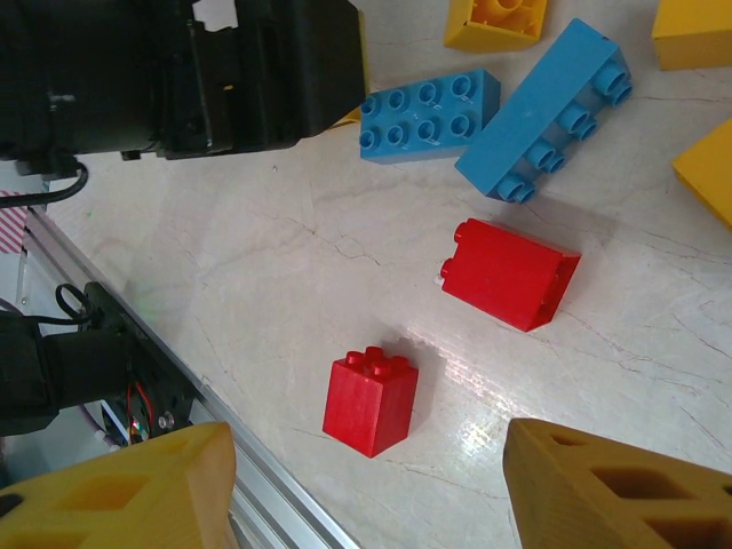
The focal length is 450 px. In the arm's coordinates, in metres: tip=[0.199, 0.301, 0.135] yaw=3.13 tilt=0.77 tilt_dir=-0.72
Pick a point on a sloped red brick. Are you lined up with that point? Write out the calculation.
Sloped red brick: pixel (509, 271)
Going straight down, the gripper lands at: (539, 359)
Offset right in the picture ≈ -0.001 m
Offset up in the picture ≈ 0.037 m
Picture right, in the arm's axes = (cos(yaw), sin(yaw)) = (cos(3.13), sin(3.13)) = (-1.000, 0.012)
Picture up, in the arm's axes = (-sin(yaw), cos(yaw)) = (-0.012, -1.000)
Move = offset right * picture right + offset up * picture up = -0.001 * (-1.000, 0.012) + 0.037 * (-0.012, -1.000) = (0.001, -0.037) m
Target = tip + move = (0.199, 0.301) + (0.001, -0.037) = (0.200, 0.264) m
Length of the move = sqrt(0.001^2 + (-0.037)^2) = 0.037 m
Lined up (within 0.02 m)? 0.037 >= 0.02, so no
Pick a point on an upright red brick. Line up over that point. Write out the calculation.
Upright red brick: pixel (370, 400)
Going straight down, the gripper lands at: (539, 359)
Offset right in the picture ≈ -0.069 m
Offset up in the picture ≈ -0.022 m
Picture right, in the arm's axes = (cos(yaw), sin(yaw)) = (cos(3.13), sin(3.13)) = (-1.000, 0.012)
Picture up, in the arm's axes = (-sin(yaw), cos(yaw)) = (-0.012, -1.000)
Move = offset right * picture right + offset up * picture up = -0.069 * (-1.000, 0.012) + (-0.022) * (-0.012, -1.000) = (0.069, 0.021) m
Target = tip + move = (0.199, 0.301) + (0.069, 0.021) = (0.268, 0.322) m
Length of the move = sqrt(0.069^2 + 0.021^2) = 0.072 m
Lined up to begin with (within 0.02 m)? 0.072 >= 0.02, so no
